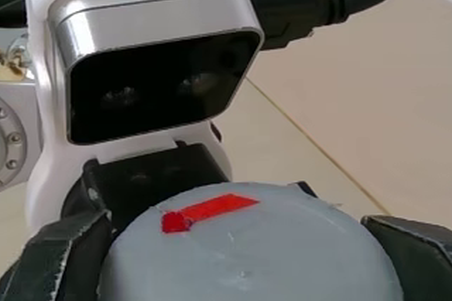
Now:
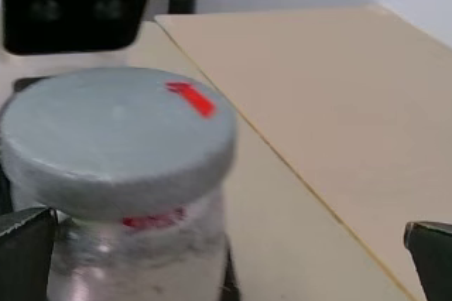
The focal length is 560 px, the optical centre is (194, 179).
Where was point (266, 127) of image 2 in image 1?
[312, 126]
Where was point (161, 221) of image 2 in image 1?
moved
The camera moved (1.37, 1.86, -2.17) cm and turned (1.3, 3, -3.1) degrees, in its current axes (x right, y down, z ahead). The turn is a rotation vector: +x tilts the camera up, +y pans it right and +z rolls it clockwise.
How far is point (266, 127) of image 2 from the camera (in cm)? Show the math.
Match in image 1: (312, 126)
Lens distortion: small
With the camera's turn undone = (312, 126) rotated by (-1.3, -3, 3.1) degrees = (284, 145)
Parallax in x = 284 - 266 = 18 px
Pixels from centre = 284 - 194 = 90 px
Depth = (focal length * move right - pixels from centre * move ahead) / parallax = (560 * 1.37 - 90 * (-2.17)) / 18 = (767.2 - (-195.3)) / 18 = 962.5 / 18 = 53.5 cm
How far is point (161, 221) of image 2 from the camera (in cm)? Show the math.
Match in image 1: it moved, so can't triangulate
Estimated depth: about 10.9 cm
